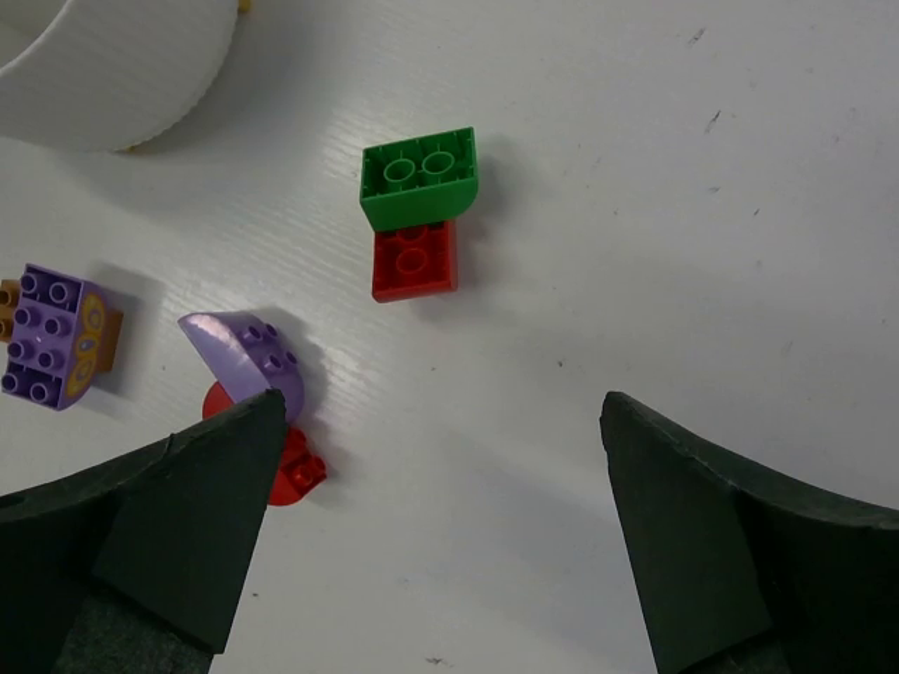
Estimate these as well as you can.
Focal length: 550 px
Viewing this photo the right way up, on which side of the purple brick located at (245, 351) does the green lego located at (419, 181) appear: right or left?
right
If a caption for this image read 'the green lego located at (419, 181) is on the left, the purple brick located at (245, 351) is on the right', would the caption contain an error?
yes
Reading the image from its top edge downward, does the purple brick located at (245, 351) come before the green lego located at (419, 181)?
no
